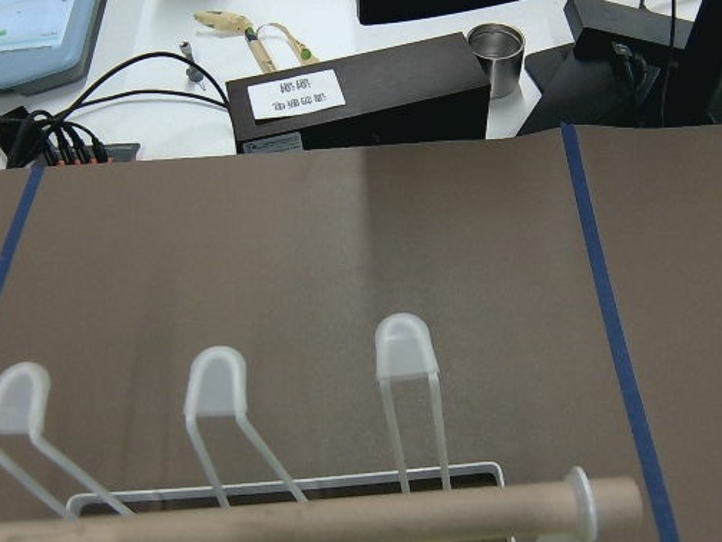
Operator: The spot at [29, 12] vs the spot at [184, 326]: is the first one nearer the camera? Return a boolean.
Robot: False
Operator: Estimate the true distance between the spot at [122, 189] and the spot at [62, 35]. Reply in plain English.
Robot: roughly 337 mm
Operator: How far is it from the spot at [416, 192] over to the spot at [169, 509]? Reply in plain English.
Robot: Approximately 257 mm.
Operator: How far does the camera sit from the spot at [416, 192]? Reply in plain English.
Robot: Roughly 470 mm from the viewpoint.
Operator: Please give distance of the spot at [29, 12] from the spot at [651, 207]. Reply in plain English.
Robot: 692 mm or so.
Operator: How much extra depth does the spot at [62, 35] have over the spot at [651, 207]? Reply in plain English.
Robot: 277 mm.
